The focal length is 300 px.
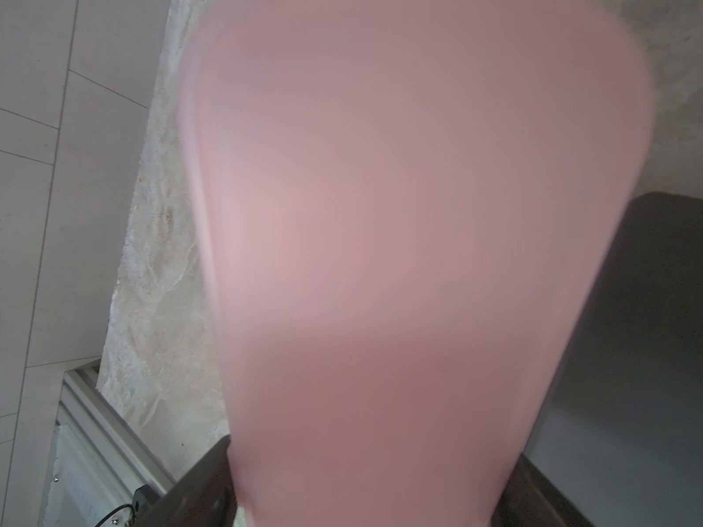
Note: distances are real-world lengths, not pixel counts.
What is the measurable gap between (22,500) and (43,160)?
454mm

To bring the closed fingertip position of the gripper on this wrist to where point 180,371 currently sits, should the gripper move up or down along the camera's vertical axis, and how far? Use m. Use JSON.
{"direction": "down", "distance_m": 0.048}

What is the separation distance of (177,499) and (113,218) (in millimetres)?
470

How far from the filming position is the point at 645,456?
0.373 ft

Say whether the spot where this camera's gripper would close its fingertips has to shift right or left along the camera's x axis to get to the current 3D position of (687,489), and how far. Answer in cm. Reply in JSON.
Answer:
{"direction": "right", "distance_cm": 12.7}

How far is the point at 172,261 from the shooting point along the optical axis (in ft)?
1.03

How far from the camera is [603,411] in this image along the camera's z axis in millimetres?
124

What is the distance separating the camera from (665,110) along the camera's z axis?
13.2 cm

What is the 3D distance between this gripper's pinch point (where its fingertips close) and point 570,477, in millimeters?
108

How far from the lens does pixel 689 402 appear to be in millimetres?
110

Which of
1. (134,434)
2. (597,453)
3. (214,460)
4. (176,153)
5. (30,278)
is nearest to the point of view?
(214,460)

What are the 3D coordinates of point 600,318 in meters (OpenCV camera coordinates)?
(0.116, 0.024, 0.133)

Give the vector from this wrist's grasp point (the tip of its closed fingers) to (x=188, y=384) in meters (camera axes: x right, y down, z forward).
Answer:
(-0.165, 0.058, 0.203)

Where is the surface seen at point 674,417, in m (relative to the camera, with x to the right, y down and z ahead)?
(0.129, 0.057, 0.111)

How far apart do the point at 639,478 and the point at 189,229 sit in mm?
357

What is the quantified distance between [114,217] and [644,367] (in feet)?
1.80

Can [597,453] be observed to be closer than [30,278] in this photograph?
Yes

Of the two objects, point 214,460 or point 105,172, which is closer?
point 214,460

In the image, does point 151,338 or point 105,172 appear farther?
point 105,172

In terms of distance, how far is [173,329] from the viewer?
31.1 centimetres

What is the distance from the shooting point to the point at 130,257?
35.6 cm

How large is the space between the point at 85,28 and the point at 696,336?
0.57 metres

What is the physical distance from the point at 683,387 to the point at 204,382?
32.7 cm

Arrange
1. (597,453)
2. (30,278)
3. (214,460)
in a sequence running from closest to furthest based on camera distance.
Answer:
(214,460) < (597,453) < (30,278)

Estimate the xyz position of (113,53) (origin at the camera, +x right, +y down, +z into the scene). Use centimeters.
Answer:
(-28.4, -23.4, 37.6)

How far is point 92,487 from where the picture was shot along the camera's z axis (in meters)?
0.37

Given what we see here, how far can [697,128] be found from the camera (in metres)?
0.13
